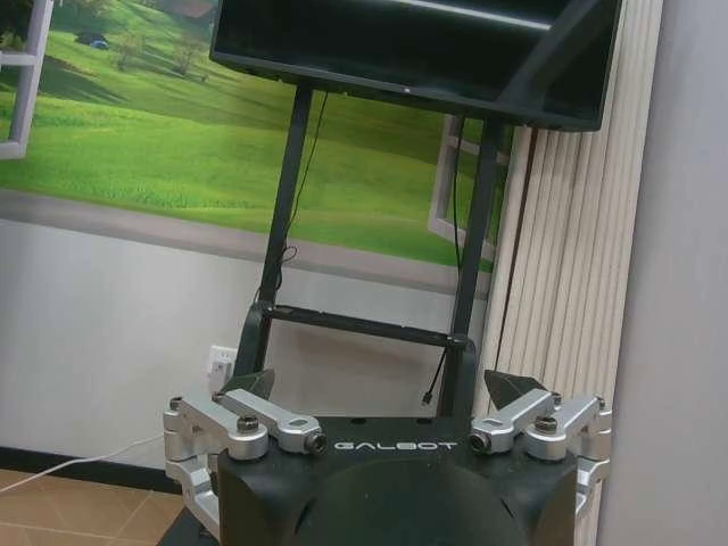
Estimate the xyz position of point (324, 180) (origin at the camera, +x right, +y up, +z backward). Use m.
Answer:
(-0.100, 0.277, -1.299)

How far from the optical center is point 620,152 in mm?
1210

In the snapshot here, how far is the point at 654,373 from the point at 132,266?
1.42 metres

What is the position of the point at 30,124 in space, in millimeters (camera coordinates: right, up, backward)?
(-928, 426, -1247)

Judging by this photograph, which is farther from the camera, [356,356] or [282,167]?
[356,356]

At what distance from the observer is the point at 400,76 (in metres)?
1.07

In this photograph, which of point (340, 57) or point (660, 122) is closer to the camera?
point (340, 57)

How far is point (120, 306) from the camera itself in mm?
1261

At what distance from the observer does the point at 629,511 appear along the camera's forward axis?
3.623 ft

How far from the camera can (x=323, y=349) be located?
1.29 m

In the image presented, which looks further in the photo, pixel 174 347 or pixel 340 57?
pixel 174 347

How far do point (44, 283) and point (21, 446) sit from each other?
0.46 metres

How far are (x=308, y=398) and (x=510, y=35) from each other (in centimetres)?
109.2

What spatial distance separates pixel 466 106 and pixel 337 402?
2.859ft

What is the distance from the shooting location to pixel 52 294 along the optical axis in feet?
4.10

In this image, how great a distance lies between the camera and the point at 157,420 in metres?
1.21

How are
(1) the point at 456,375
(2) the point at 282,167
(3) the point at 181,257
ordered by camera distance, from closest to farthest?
(1) the point at 456,375 < (2) the point at 282,167 < (3) the point at 181,257

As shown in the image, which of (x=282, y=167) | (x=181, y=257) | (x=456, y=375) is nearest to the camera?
(x=456, y=375)

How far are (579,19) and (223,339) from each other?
1.25 meters

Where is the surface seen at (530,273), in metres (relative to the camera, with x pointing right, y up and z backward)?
(0.459, 0.005, -1.192)

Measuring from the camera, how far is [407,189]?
4.318 feet

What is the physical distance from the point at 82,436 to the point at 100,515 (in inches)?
9.88

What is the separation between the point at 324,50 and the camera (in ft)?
3.48
